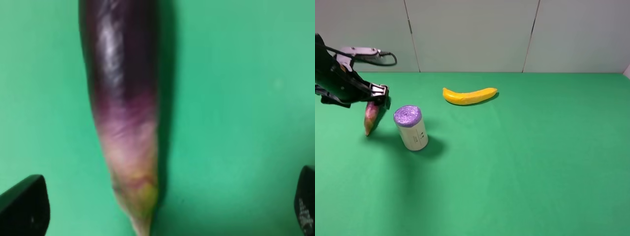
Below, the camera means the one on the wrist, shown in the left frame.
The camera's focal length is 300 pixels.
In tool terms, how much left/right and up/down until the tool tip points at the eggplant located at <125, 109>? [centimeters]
left by 2.1, up by 2.1
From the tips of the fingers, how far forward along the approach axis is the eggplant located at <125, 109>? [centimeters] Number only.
4.2
